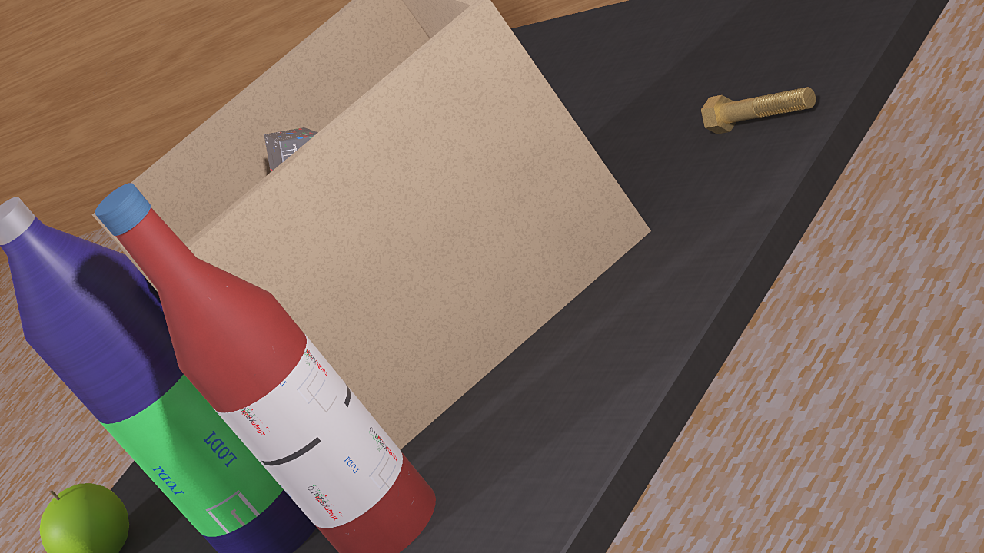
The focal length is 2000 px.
### Report the depth value at the bolt located at column 733, row 111.
1) 2.1 m 2) 1.5 m
2) 1.5 m

### What's the range from the camera to the bottle located at column 141, row 384?
1) 2.6 m 2) 5.0 m 3) 1.3 m
3) 1.3 m

### Please tell me the depth of the surface at column 96, row 352 as seen from the camera.
1) 2.3 m 2) 1.3 m 3) 0.8 m
2) 1.3 m

### Could you work out the distance between the bottle located at column 141, row 384 and the bolt located at column 733, row 111?
1) 1.1 m 2) 1.7 m 3) 0.5 m 4) 0.7 m
3) 0.5 m

### In this picture, how far from the camera is the surface at column 610, row 250?
1) 1.5 m 2) 2.6 m
1) 1.5 m

### What is the distance between the camera and the surface at column 110, row 329?
1) 0.4 m 2) 0.7 m 3) 1.3 m 4) 2.5 m
3) 1.3 m

### The surface at column 306, row 431 is how far from the camera?
1) 2.6 m 2) 5.4 m 3) 1.3 m
3) 1.3 m

### how far away is the surface at column 81, row 350 from the camera in this shot
1) 0.7 m 2) 4.2 m 3) 1.3 m 4) 2.3 m
3) 1.3 m

